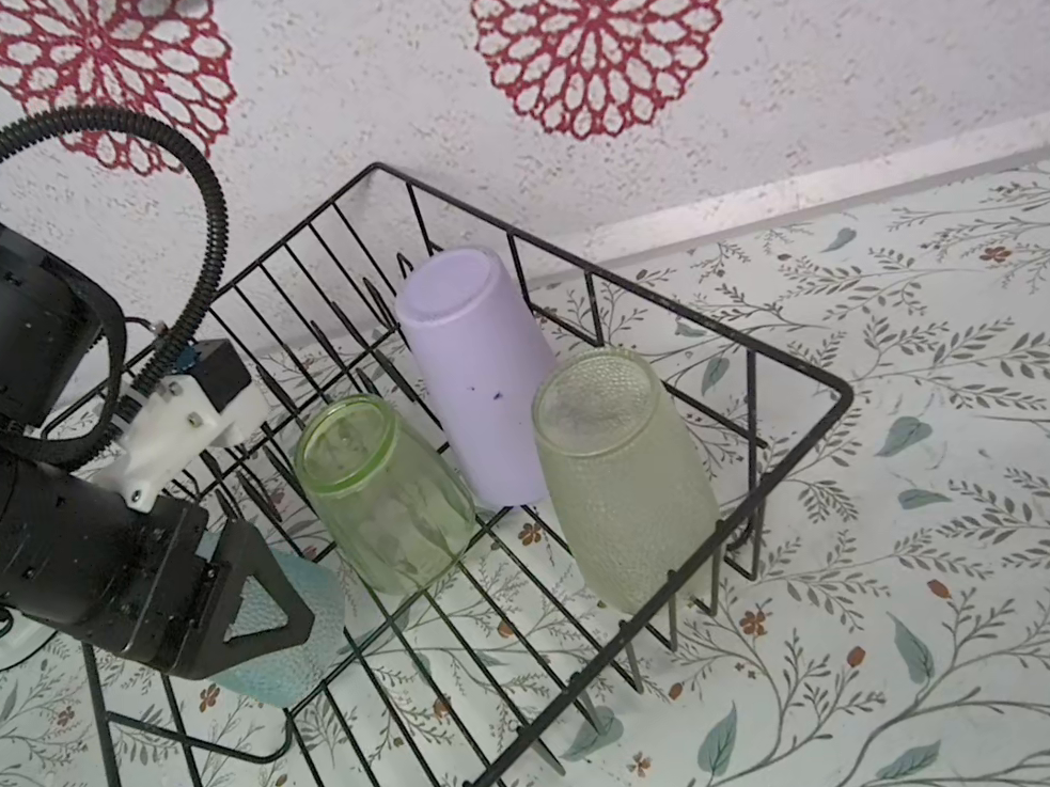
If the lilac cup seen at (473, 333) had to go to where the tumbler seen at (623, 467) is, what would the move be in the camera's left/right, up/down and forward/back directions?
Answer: Right: 6.2 cm, down: 5.9 cm and back: 6.8 cm.
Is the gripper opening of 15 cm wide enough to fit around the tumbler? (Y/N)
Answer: Y.
